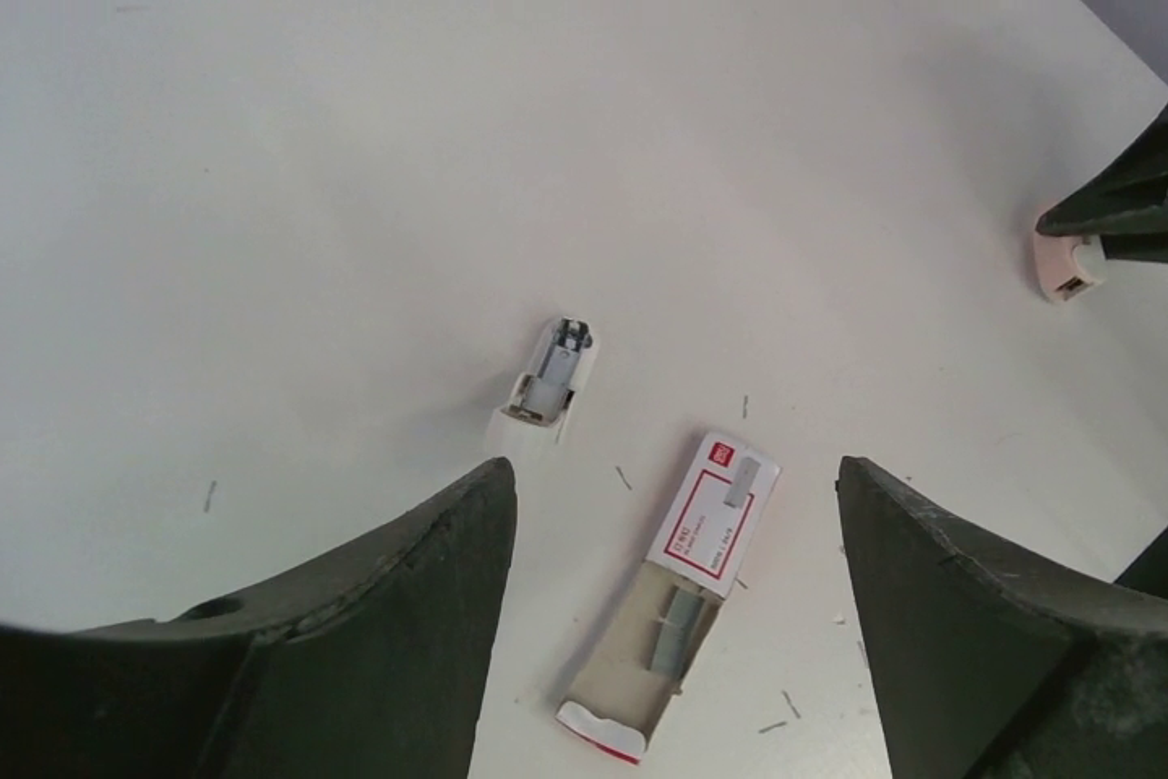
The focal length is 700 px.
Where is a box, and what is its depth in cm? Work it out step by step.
Position in the image: (631, 677)
Edges: (635, 576), (715, 619)
Span in the image = sqrt((715 - 635)^2 + (619 - 576)^2) = 91 px
Physical span ≈ 3.8 cm
Depth = focal length * physical span / span in the image = 700 * 3.8 / 91 = 29.2 cm
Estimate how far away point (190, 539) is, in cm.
26.7
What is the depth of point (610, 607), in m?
0.294
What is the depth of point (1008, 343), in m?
0.406
